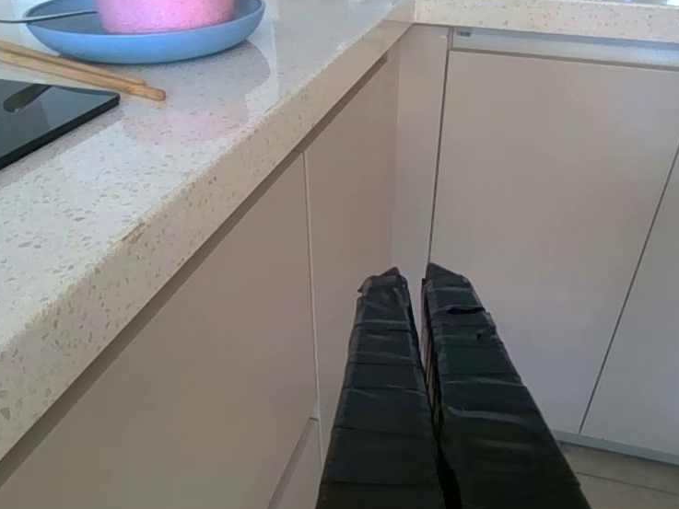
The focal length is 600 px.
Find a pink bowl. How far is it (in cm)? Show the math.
Location: (146, 5)
Endpoints: (96, 5), (233, 5)
Apparent span = 233 - 96 = 137 px
True span ≈ 10.0 cm
Distance = focal length × true span / apparent span = 600 × 10.0 / 137 = 43.8 cm
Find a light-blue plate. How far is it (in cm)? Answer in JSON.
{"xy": [76, 37], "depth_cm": 42.7}
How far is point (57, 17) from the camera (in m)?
0.489
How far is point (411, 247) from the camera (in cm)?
94.3
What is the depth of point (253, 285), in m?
0.444
